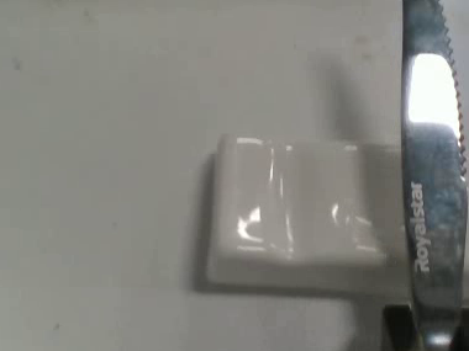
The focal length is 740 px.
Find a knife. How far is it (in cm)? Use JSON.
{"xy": [432, 138], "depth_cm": 17.9}
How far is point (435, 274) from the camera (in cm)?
17.3
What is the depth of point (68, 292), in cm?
20.9
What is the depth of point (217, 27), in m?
0.246
